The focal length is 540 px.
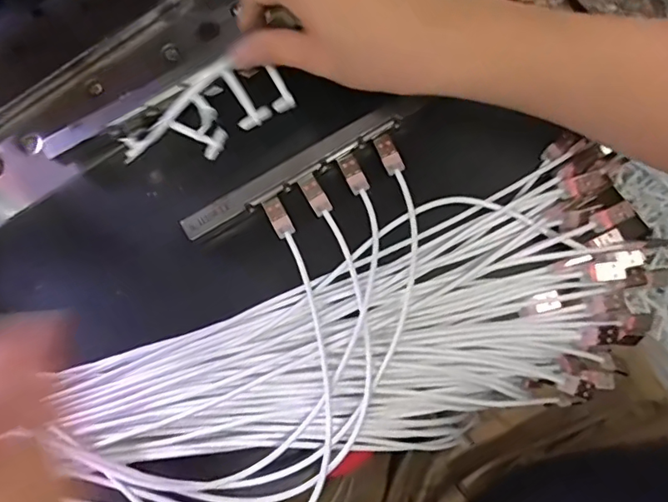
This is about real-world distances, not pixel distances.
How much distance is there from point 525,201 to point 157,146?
0.249 m

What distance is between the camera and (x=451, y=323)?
0.342 meters

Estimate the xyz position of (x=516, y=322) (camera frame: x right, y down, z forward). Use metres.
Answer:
(0.118, 0.046, 0.346)

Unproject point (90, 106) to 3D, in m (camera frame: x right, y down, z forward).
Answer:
(-0.176, -0.105, 0.387)

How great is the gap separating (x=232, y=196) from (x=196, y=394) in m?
0.128

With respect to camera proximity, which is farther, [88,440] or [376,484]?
[376,484]

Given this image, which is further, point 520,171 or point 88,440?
point 520,171

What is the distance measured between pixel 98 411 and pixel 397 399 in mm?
182

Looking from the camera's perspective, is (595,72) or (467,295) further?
(467,295)

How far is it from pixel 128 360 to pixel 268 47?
0.219 meters

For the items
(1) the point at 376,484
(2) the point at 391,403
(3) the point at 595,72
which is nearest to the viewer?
(3) the point at 595,72

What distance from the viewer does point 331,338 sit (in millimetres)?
331

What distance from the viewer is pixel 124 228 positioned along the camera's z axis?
1.223 ft

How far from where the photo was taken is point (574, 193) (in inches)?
13.64

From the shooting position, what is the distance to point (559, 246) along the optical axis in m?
0.343

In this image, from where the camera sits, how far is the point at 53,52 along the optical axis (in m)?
0.369

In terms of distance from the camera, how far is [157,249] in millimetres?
371

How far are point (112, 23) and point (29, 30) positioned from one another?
2.16 inches

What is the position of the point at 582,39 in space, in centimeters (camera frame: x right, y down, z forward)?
(13.2, -11.3, 28.7)

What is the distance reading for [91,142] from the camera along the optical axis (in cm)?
36.0

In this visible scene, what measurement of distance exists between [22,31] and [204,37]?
0.117m

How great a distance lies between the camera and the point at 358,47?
0.985 ft

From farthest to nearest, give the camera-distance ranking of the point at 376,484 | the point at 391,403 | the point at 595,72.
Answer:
the point at 376,484
the point at 391,403
the point at 595,72
